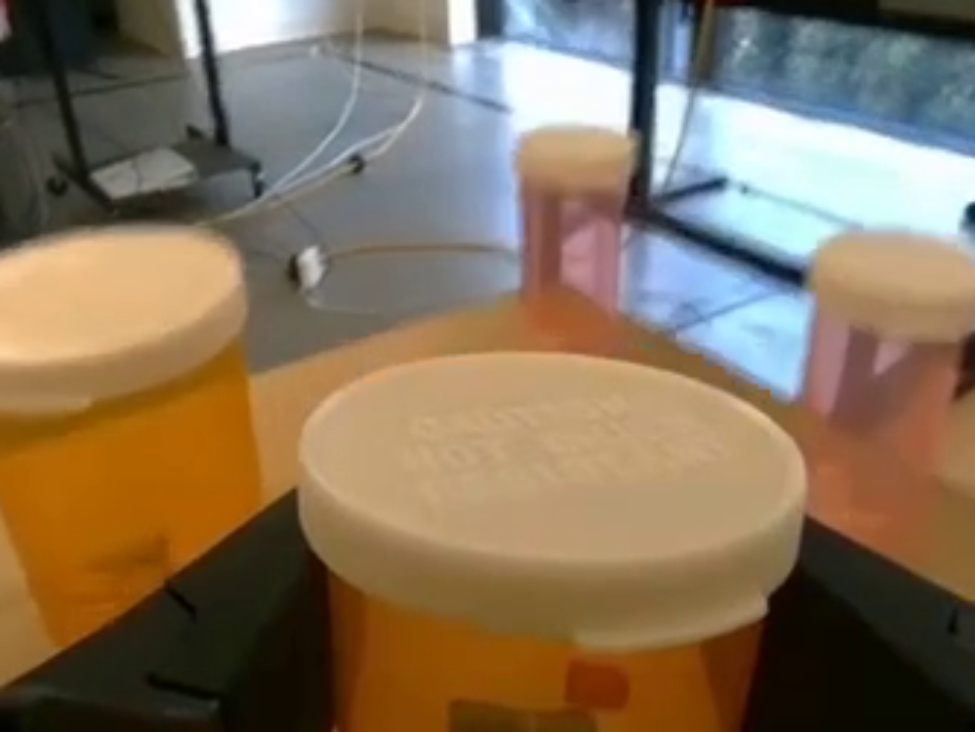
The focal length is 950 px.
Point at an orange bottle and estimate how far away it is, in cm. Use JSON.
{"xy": [551, 595], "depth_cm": 7.5}
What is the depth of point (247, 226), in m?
2.267
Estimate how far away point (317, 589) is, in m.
0.082
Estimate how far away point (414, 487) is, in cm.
8.4
